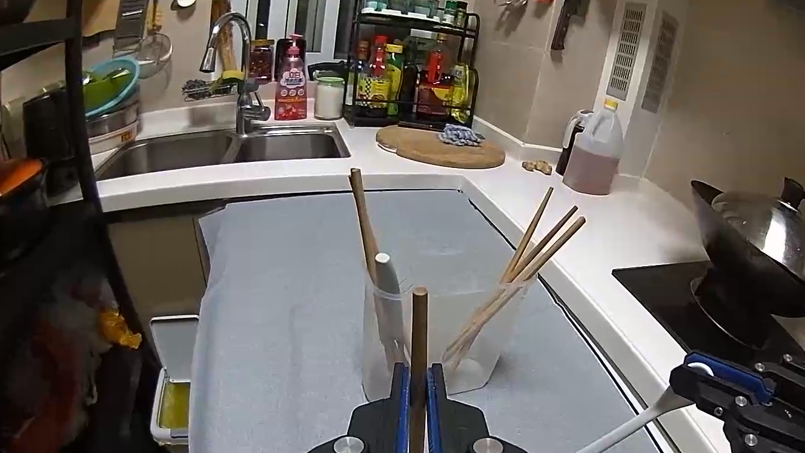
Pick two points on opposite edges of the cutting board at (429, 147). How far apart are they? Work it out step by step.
Actual span ≈ 33.5 cm
Opposite edges: (376, 138), (504, 160)
Span in pixels = √((504 - 376)² + (160 - 138)²) = 130 px
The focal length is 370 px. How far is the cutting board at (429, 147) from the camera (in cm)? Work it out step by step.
Depth = focal length × actual span / span in pixels = 370 × 33.5 / 130 = 95.3 cm
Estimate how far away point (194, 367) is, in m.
0.371
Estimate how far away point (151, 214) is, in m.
0.622
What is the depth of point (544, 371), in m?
0.435
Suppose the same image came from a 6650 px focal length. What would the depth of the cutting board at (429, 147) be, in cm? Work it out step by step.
Depth = focal length × actual span / span in pixels = 6650 × 33.5 / 130 = 1713.7 cm
